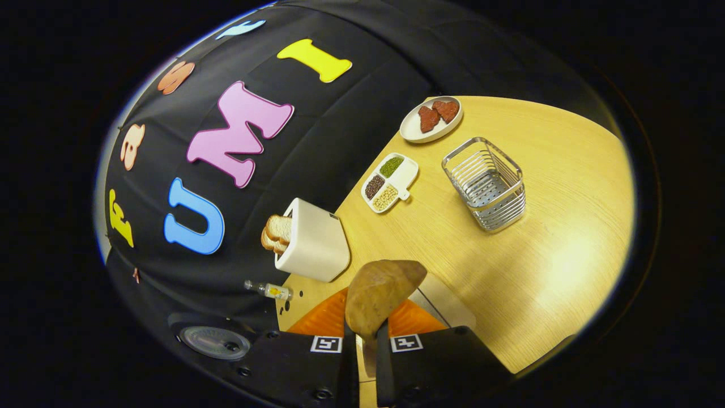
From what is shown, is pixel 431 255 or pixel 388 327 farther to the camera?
pixel 431 255

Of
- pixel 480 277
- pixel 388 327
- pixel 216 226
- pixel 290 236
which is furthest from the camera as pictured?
pixel 216 226

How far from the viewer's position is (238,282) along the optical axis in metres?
0.638

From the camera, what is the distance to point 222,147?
44.9 cm

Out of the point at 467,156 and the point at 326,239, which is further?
the point at 326,239

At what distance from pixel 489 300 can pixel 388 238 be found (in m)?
0.254

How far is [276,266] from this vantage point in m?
0.373

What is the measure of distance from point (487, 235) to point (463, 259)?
57mm

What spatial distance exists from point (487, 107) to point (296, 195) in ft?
2.266

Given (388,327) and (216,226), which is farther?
(216,226)

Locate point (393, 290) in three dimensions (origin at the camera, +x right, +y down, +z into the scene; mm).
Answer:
(16, 50, 87)

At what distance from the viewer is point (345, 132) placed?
622mm

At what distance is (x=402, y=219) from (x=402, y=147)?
0.898 feet

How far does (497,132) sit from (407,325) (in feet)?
1.327

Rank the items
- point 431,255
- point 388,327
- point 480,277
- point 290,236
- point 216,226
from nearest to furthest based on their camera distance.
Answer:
point 388,327 < point 480,277 < point 431,255 < point 290,236 < point 216,226

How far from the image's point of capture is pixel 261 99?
0.444 metres

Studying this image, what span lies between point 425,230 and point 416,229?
0.021 metres

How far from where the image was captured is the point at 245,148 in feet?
1.613

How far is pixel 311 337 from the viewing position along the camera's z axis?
6.1cm

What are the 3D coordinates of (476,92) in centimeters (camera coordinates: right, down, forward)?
(54.3, -63.7, 56.0)

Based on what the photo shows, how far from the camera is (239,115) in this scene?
1.419 ft

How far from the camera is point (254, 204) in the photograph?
1.898 feet

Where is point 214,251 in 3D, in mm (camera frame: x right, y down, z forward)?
(-631, 206, 545)
